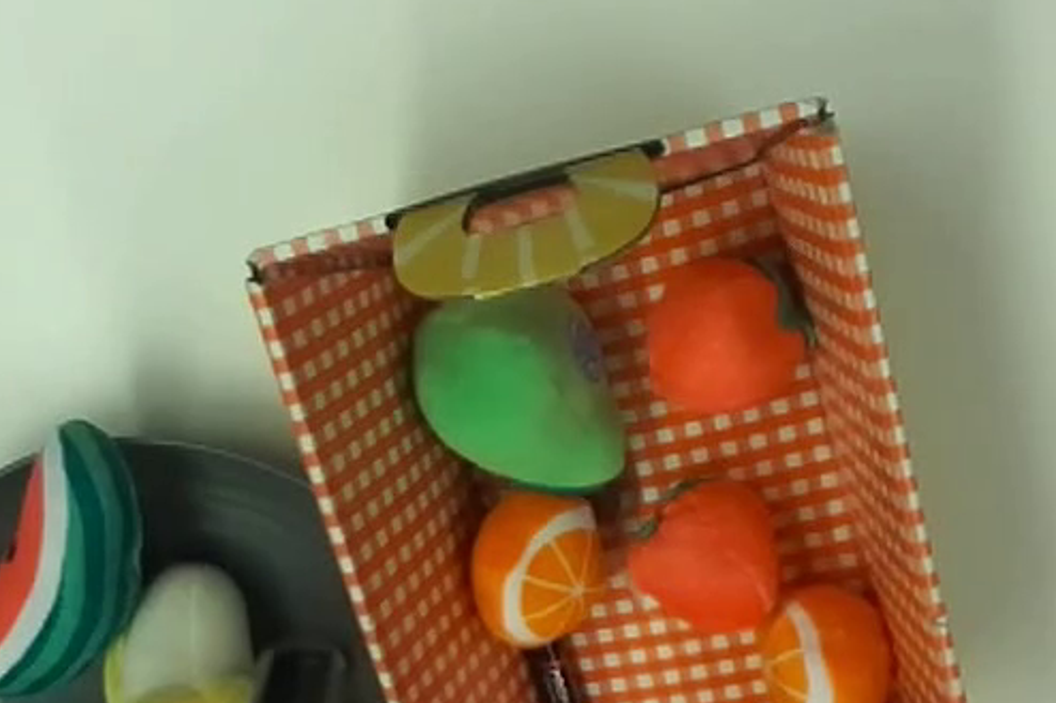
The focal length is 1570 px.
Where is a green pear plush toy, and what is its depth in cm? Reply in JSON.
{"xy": [516, 402], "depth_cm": 51.7}
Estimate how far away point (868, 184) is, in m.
0.538
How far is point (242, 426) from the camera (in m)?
0.611
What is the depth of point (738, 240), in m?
0.541
